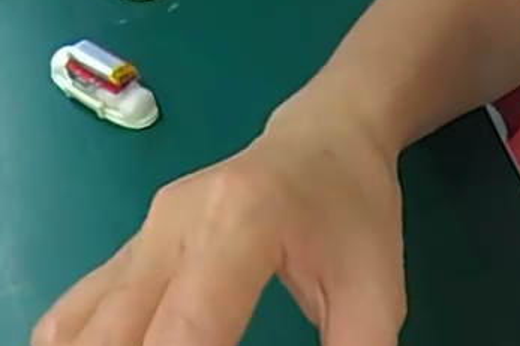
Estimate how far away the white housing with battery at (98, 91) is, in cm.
40.9
